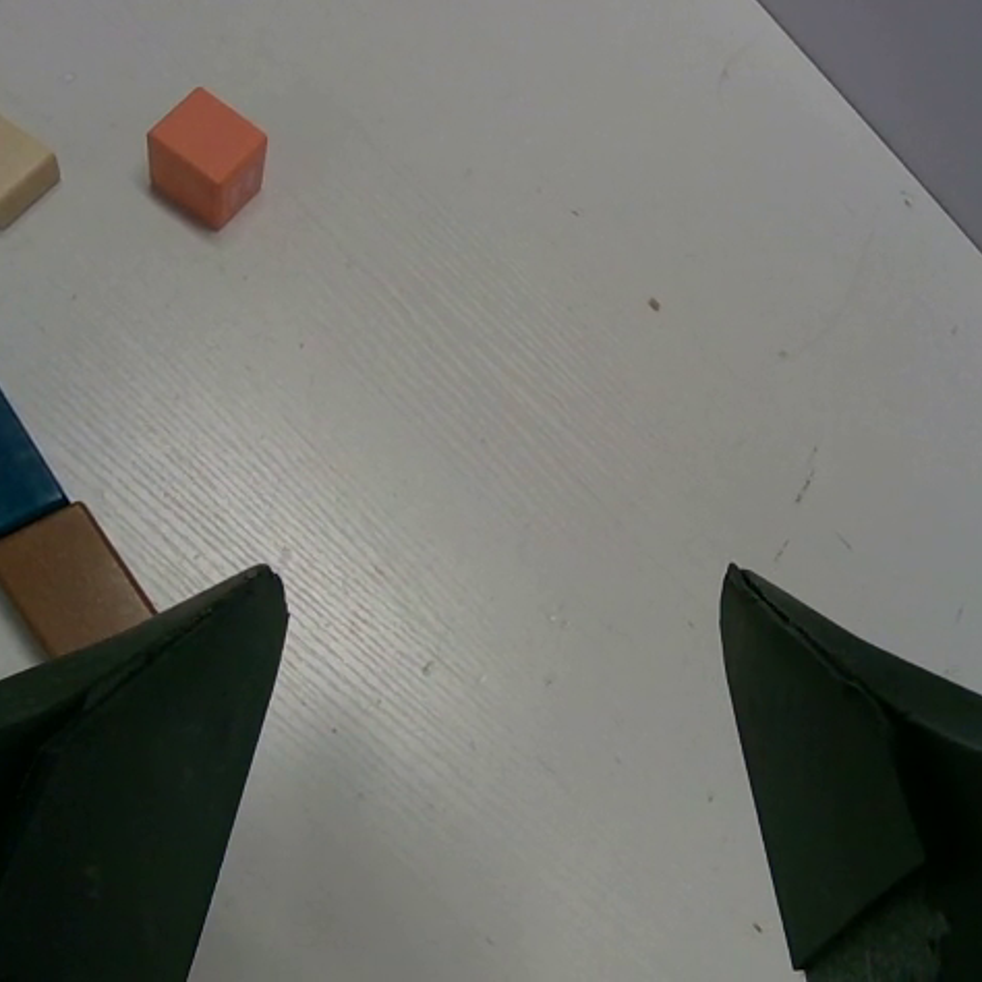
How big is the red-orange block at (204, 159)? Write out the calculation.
True size ≈ 3.9 cm
Edges: (173, 201), (238, 115)
Size in pixels = sqrt((238 - 173)^2 + (201 - 115)^2) = 108 px
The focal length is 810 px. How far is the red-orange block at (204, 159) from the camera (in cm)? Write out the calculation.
Distance from the camera = focal length * true size / size in pixels = 810 * 3.9 / 108 = 29.2 cm
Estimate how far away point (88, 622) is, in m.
0.230
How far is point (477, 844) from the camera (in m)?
0.282
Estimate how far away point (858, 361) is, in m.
0.420
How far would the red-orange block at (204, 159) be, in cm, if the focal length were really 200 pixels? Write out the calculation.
Distance from the camera = focal length * true size / size in pixels = 200 * 3.9 / 108 = 7.2 cm
